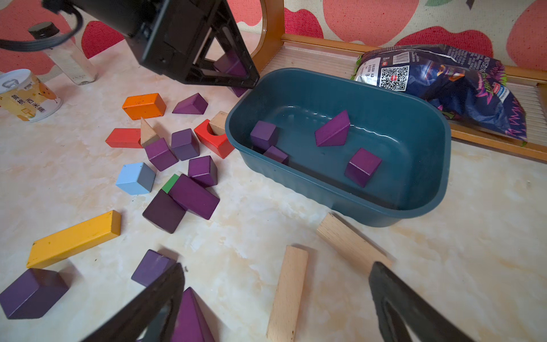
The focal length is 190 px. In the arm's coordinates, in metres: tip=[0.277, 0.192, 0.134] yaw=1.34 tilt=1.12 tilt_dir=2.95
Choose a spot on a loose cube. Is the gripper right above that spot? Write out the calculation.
Loose cube: pixel (363, 167)
Where the gripper would land: (284, 296)
Gap right in the image ≈ 0.099 m
Gap up in the image ≈ 0.121 m
Image right, in the arm's axes = (cos(yaw), sin(yaw)) = (cos(1.34), sin(1.34)) = (0.229, 0.973)
Image up, in the arm's axes = (-sin(yaw), cos(yaw)) = (-0.973, 0.229)
Move = gap right × image right + gap up × image up = 0.099 × (0.229, 0.973) + 0.121 × (-0.973, 0.229) = (-0.095, 0.124) m
New position = tip + move = (0.277, 0.192) + (-0.095, 0.124) = (0.182, 0.316) m
Distance to move = √((-0.095)² + 0.124²) = 0.156 m
Lined up (within 0.02 m)? 0.156 ≥ 0.02, so no
